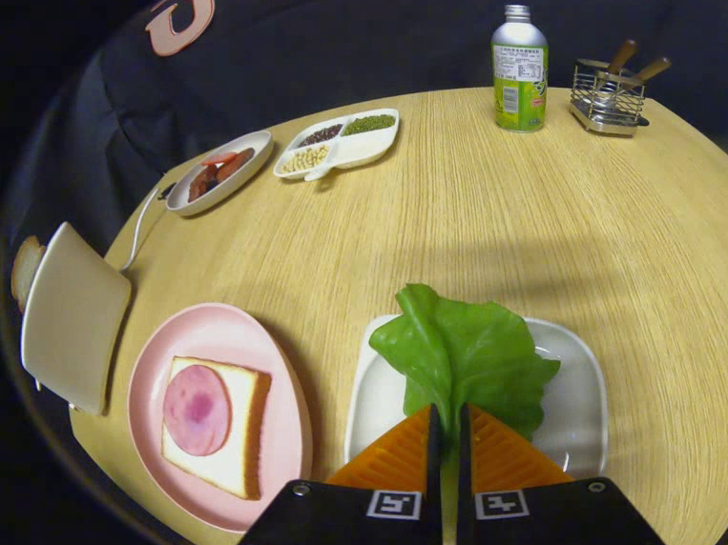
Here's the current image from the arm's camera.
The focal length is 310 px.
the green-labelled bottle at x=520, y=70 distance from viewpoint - 9 in
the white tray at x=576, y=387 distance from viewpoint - 5 in
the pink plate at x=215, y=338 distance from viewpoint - 9 in
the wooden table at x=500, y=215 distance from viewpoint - 9 in
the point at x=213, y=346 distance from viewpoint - 9 in
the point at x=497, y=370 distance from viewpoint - 5 in
